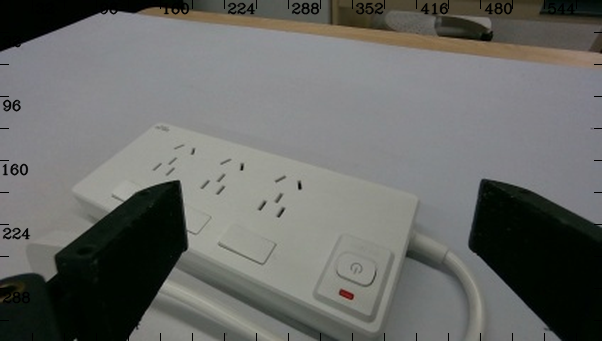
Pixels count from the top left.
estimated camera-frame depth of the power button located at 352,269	15 cm
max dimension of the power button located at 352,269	2 cm
